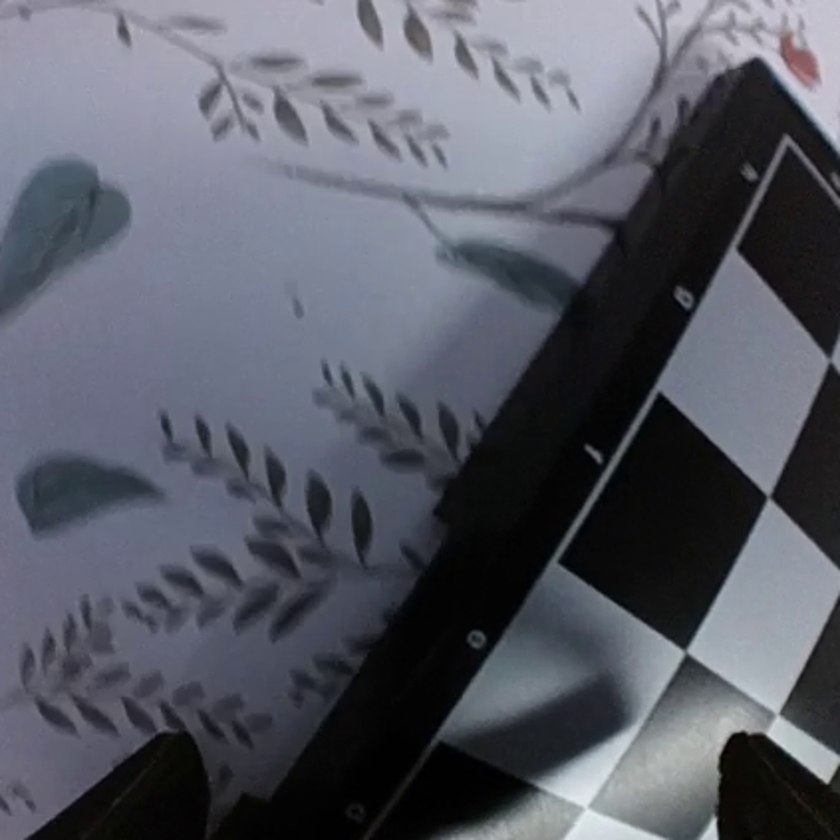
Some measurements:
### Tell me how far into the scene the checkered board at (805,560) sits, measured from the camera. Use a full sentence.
The checkered board at (805,560) is at a depth of 12.0 centimeters.

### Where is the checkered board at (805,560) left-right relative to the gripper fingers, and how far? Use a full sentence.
For the fingers to line up with the checkered board at (805,560), the hand should shift 6.8 centimeters right.

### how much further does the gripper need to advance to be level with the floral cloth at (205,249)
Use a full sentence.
The along-axis distance from the fingertips to the floral cloth at (205,249) works out to 3.6 centimeters.

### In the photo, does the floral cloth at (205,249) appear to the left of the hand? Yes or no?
Yes

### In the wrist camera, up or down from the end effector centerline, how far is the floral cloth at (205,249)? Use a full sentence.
Looking through the wrist camera, the vertical separation between the gripper's forward line and the floral cloth at (205,249) is 7.1 centimeters up.

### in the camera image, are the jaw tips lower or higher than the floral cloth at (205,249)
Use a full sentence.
In the camera image, the jaw tips appear lower than the floral cloth at (205,249).

